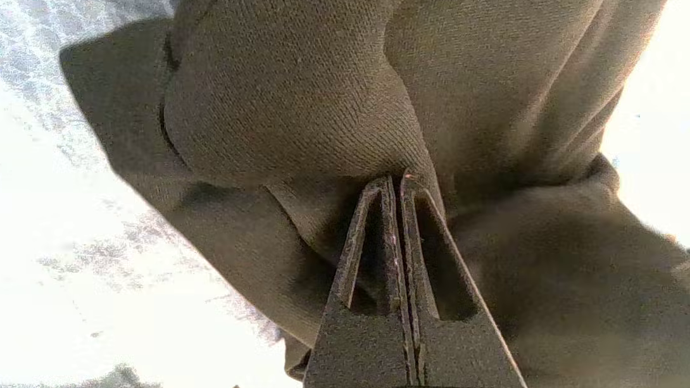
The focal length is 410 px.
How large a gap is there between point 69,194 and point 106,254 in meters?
0.03

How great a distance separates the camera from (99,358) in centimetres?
16.3

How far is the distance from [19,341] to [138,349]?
0.05 meters

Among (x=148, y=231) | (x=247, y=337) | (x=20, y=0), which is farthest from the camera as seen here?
(x=247, y=337)

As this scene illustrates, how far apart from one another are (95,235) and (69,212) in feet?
0.04

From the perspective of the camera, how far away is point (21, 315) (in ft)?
0.44

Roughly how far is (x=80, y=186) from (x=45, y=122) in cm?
2.3

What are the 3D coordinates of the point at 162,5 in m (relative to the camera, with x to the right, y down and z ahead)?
(-0.057, -0.059, 0.130)

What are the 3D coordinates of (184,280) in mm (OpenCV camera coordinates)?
(-70, 38, 181)

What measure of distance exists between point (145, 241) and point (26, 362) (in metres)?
0.05

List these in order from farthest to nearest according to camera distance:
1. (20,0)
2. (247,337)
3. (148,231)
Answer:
(247,337)
(148,231)
(20,0)

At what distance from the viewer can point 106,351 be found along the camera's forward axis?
165 mm

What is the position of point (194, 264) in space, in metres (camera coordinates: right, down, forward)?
(-0.066, 0.031, 0.181)

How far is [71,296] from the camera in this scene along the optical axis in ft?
0.48

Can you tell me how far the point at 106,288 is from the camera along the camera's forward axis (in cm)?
15.5

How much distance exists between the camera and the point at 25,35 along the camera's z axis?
0.11 metres

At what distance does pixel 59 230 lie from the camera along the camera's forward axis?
13.5 centimetres

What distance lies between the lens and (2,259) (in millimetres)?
126

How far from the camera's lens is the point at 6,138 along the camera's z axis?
0.12m

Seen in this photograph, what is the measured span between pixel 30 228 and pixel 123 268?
0.04 metres

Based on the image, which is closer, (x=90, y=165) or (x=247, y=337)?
(x=90, y=165)

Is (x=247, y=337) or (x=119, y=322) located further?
(x=247, y=337)

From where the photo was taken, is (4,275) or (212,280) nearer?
(4,275)
